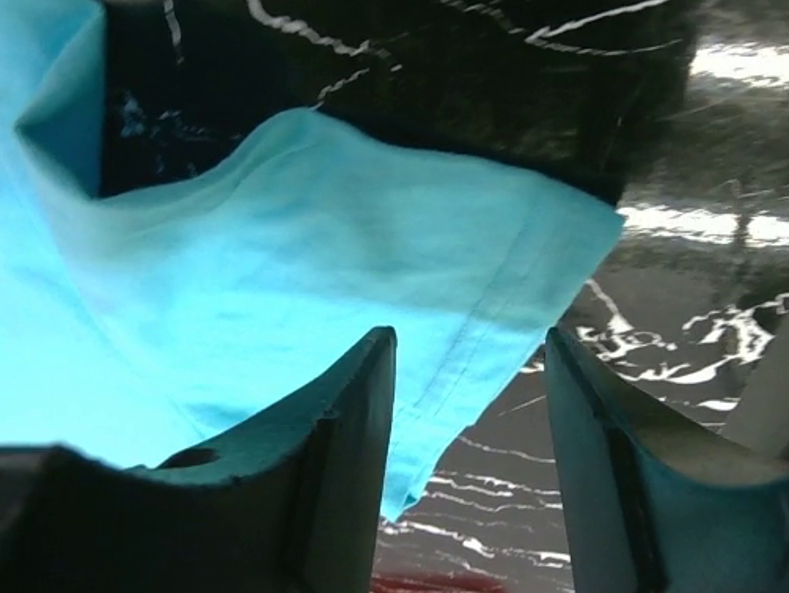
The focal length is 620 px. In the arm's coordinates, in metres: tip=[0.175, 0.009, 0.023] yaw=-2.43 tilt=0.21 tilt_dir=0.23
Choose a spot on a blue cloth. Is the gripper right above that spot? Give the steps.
Blue cloth: pixel (140, 320)
Spot straight below the gripper: (479, 301)
Offset right in the picture ≈ -0.094 m
Offset up in the picture ≈ -0.013 m
Picture right, in the arm's axes = (cos(yaw), sin(yaw)) = (cos(-2.43), sin(-2.43)) = (-0.757, -0.653)
Picture up, in the arm's axes = (-sin(yaw), cos(yaw)) = (0.653, -0.757)
Move = offset right × picture right + offset up × picture up = -0.094 × (-0.757, -0.653) + (-0.013) × (0.653, -0.757) = (0.063, 0.071) m
Goal = tip + move = (0.175, 0.009) + (0.063, 0.071) = (0.238, 0.080) m
Distance to move = √(0.063² + 0.071²) = 0.095 m
Lined up (within 0.02 m)? 0.095 ≥ 0.02, so no
